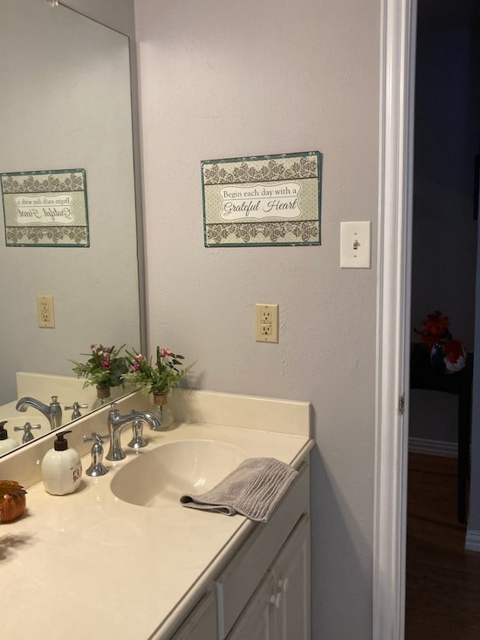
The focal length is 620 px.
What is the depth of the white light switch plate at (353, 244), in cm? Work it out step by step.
Endpoints: (355, 221), (355, 269)
True size: about 13.2 cm
Size in the image = 269 - 221 = 48 px
Depth = focal length * true size / size in the image = 620 * 13.2 / 48 = 170.5 cm
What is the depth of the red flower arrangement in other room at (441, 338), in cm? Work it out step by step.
Endpoints: (427, 315), (459, 372)
True size: about 35.2 cm
Size in the image = sqrt((459 - 427)^2 + (372 - 315)^2) = 65 px
Depth = focal length * true size / size in the image = 620 * 35.2 / 65 = 335.8 cm
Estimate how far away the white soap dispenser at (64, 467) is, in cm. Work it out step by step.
Endpoints: (60, 431), (63, 496)
True size: about 14.8 cm
Size in the image = sqrt((63 - 60)^2 + (496 - 431)^2) = 65 px
Depth = focal length * true size / size in the image = 620 * 14.8 / 65 = 141.2 cm
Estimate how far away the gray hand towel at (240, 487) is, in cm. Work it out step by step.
Endpoints: (180, 501), (297, 471)
True size: about 27.8 cm
Size in the image = sqrt((297 - 180)^2 + (501 - 471)^2) = 121 px
Depth = focal length * true size / size in the image = 620 * 27.8 / 121 = 142.4 cm
